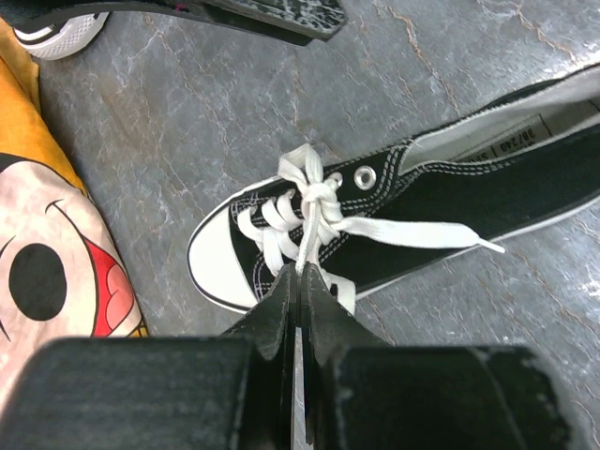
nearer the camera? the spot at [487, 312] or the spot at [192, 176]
spot at [487, 312]
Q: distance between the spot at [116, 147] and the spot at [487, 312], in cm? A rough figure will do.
34
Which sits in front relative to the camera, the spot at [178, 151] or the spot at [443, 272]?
spot at [443, 272]
